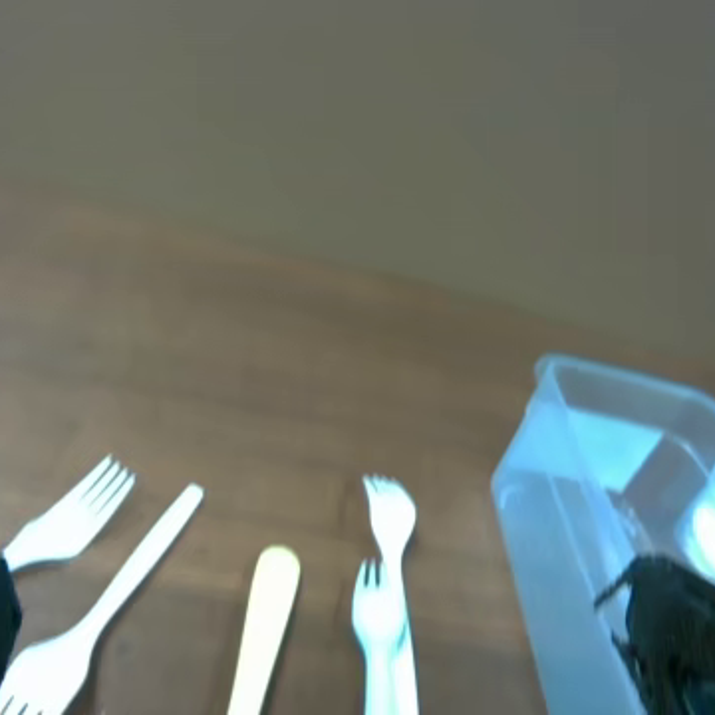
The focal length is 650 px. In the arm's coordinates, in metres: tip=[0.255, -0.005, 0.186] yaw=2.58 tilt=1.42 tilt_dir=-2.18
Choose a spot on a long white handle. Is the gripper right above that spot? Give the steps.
Long white handle: at (171, 523)
Where the gripper would land: below the picture
Error right in the picture ≈ -0.025 m
Error up in the picture ≈ 0.170 m
Picture right, in the arm's axes = (cos(yaw), sin(yaw)) = (cos(2.58), sin(2.58)) = (-0.846, 0.533)
Picture up, in the arm's axes = (-sin(yaw), cos(yaw)) = (-0.533, -0.846)
Move = error right * picture right + error up * picture up = -0.025 * (-0.846, 0.533) + 0.170 * (-0.533, -0.846) = (-0.069, -0.157) m
New position = tip + move = (0.255, -0.005) + (-0.069, -0.157) = (0.186, -0.162) m
Distance to move = sqrt((-0.069)^2 + (-0.157)^2) = 0.171 m
Lined up (within 0.02 m)? 0.171 >= 0.02, so no
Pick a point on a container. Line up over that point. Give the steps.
Container: at (634, 473)
Where the gripper would land: below the picture
Error right in the picture ≈ 0.272 m
Error up in the picture ≈ 0.259 m
Picture right, in the arm's axes = (cos(yaw), sin(yaw)) = (cos(2.58), sin(2.58)) = (-0.846, 0.533)
Picture up, in the arm's axes = (-sin(yaw), cos(yaw)) = (-0.533, -0.846)
Move = error right * picture right + error up * picture up = 0.272 * (-0.846, 0.533) + 0.259 * (-0.533, -0.846) = (-0.368, -0.074) m
New position = tip + move = (0.255, -0.005) + (-0.368, -0.074) = (-0.113, -0.079) m
Distance to move = sqrt((-0.368)^2 + (-0.074)^2) = 0.375 m
Already lined up (within 0.02 m)? 0.375 >= 0.02, so no
